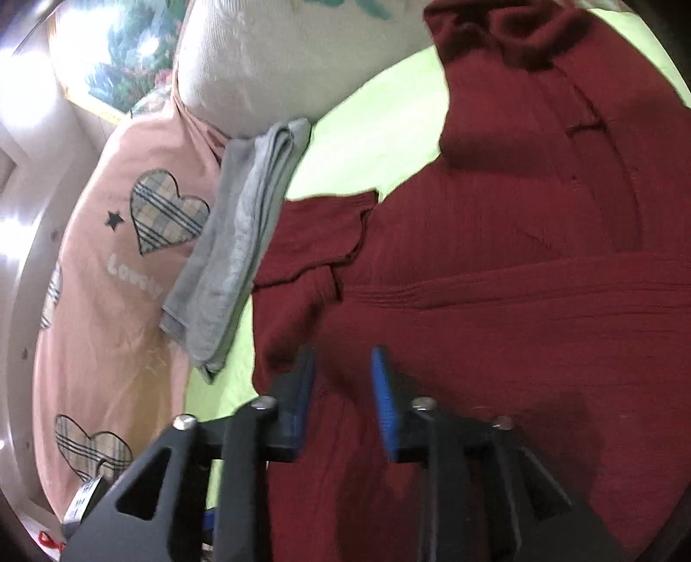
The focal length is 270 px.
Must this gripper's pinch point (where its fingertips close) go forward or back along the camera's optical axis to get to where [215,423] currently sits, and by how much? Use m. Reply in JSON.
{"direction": "back", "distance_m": 0.064}

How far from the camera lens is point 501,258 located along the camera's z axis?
123mm

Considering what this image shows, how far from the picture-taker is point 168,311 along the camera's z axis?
49.4 centimetres

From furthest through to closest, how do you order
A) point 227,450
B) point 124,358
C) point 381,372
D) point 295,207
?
point 124,358 > point 295,207 > point 381,372 > point 227,450

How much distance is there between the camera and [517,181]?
126 millimetres

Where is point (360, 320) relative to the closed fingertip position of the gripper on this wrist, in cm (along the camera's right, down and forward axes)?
(1.3, -1.0, 5.7)

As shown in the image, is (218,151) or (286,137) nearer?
(286,137)

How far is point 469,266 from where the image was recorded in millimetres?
136

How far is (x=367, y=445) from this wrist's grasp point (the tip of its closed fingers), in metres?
0.067

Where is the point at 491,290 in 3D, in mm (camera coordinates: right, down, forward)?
(79, 4, 121)

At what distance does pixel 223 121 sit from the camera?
0.479 meters

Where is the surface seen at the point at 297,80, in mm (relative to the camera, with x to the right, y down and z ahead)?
(-72, -334, 337)

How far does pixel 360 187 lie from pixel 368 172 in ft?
0.061

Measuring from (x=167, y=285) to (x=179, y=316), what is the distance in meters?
0.077

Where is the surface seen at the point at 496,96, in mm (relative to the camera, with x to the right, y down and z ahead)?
(119, -142, 136)

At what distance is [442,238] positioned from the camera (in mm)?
156

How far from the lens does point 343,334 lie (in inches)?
7.56

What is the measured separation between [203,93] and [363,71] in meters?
0.358

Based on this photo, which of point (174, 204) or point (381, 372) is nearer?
point (381, 372)

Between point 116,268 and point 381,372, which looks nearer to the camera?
point 381,372

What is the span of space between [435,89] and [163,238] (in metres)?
0.575

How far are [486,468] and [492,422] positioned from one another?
1.5 centimetres

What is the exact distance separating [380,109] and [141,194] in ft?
1.669

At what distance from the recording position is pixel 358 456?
5.53 inches

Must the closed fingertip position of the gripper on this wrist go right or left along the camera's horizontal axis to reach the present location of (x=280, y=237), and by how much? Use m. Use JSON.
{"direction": "left", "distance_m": 0.081}

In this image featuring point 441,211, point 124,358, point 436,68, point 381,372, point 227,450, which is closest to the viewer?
point 227,450

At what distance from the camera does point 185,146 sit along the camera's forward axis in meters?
0.494
